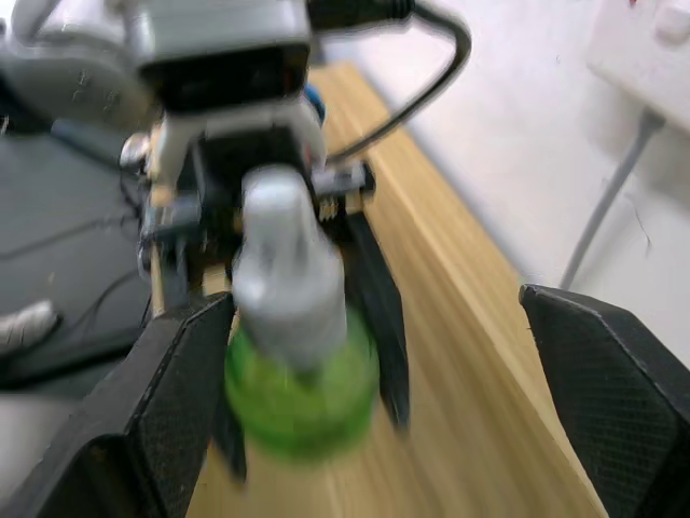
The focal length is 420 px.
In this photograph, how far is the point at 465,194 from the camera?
0.40 m

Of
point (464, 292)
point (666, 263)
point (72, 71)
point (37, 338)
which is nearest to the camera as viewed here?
point (72, 71)

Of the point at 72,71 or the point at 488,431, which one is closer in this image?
the point at 72,71

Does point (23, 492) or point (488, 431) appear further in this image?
point (488, 431)

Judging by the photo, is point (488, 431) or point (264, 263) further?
point (488, 431)

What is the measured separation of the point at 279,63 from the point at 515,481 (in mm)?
258

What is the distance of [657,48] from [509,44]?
0.14 metres

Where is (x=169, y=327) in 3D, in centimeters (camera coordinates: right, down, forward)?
(-3.2, 1.2, 7.7)

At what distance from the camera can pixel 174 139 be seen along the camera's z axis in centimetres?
13.8

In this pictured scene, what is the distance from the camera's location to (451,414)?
0.27m

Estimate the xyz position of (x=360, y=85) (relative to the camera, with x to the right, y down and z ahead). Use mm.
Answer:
(20, -225, 541)

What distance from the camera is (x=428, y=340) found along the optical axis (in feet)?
0.99

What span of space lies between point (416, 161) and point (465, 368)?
0.22 meters

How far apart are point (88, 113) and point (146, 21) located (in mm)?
124

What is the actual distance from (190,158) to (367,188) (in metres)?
0.06

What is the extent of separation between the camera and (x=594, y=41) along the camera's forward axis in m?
0.19

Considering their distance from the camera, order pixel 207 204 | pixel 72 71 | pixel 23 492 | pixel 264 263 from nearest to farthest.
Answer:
pixel 23 492 → pixel 264 263 → pixel 207 204 → pixel 72 71

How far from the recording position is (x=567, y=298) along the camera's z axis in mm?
89

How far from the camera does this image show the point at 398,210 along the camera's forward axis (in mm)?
379

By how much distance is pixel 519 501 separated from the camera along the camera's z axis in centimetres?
24.0

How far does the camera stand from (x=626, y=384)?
0.07 m

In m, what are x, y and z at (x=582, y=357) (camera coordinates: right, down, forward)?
(0.045, 0.018, 0.079)

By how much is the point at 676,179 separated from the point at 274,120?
19.8 centimetres
